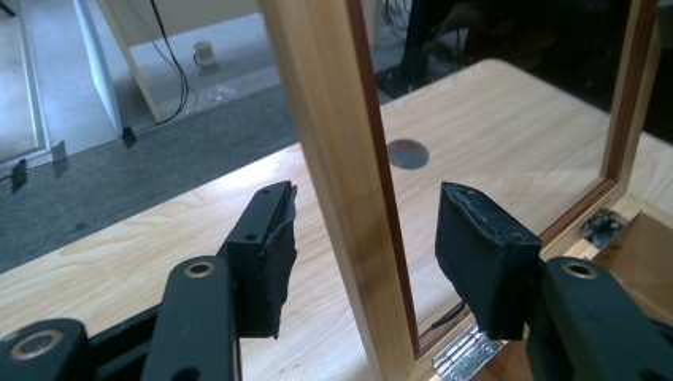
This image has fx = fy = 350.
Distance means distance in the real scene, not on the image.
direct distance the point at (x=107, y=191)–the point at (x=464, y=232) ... 1.42 m
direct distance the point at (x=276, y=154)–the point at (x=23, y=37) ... 2.53 m
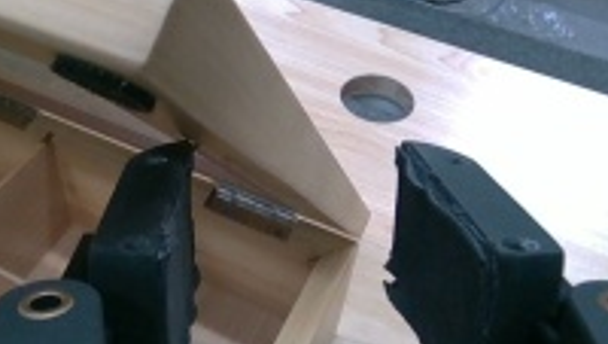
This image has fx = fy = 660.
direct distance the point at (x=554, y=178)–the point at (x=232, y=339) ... 0.23 m
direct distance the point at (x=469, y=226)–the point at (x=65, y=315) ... 0.05 m
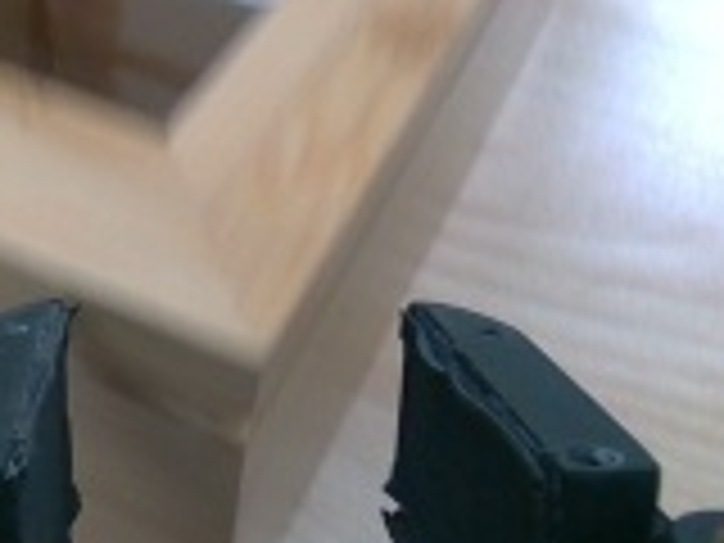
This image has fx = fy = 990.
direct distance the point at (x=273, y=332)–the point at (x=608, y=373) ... 0.13 m
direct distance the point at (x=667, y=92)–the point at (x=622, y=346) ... 0.09 m
